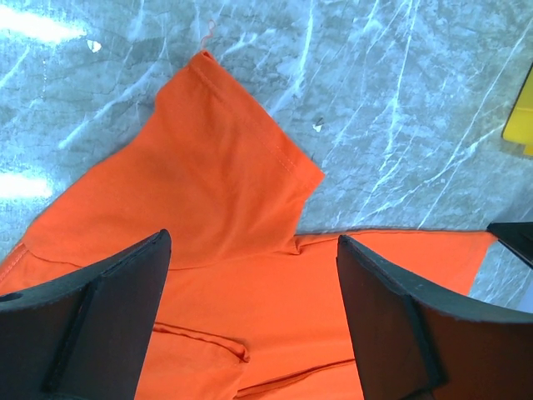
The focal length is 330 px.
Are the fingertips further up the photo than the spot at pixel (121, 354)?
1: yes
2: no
1
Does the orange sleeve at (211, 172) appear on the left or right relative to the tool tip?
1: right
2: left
2
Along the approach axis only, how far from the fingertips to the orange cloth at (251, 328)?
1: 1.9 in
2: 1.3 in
2
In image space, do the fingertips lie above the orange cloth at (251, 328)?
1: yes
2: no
1
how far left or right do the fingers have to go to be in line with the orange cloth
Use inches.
Left by 0.4 in
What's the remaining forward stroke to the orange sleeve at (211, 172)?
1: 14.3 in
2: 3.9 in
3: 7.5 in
2
